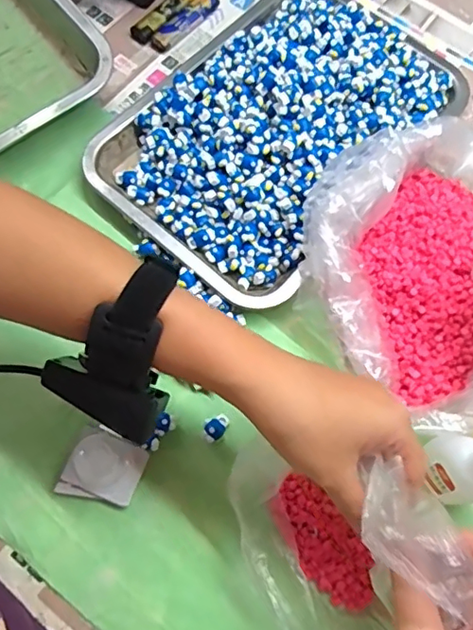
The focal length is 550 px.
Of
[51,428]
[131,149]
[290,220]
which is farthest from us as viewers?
[131,149]

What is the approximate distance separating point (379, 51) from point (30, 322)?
379 mm

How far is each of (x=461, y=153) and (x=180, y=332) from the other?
0.992 ft

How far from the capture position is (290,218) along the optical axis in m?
0.433

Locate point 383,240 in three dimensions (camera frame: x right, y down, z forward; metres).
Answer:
(0.114, -0.058, 0.427)

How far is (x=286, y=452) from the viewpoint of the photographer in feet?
0.941

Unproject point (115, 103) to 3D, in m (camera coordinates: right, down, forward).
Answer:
(-0.110, -0.194, 0.499)

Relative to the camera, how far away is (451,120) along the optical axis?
0.422m

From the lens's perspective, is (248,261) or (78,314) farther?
(248,261)

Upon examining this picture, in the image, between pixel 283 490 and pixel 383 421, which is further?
pixel 283 490

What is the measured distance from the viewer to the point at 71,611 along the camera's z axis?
0.352 metres

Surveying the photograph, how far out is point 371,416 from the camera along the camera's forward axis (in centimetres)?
28.8

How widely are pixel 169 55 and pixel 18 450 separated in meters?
0.376

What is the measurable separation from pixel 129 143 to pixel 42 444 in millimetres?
258

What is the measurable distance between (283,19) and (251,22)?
3.0cm

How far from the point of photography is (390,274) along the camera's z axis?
1.350 feet

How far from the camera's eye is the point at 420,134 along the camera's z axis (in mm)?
419

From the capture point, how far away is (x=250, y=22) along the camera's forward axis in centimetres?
50.6

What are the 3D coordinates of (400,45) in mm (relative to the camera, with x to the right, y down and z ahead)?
(148, -242, 491)

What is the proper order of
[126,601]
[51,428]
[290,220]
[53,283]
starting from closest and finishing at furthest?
[53,283] < [126,601] < [51,428] < [290,220]

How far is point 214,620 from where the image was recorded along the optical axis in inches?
13.84

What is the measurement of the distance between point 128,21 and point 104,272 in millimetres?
370

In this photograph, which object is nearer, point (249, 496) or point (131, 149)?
point (249, 496)
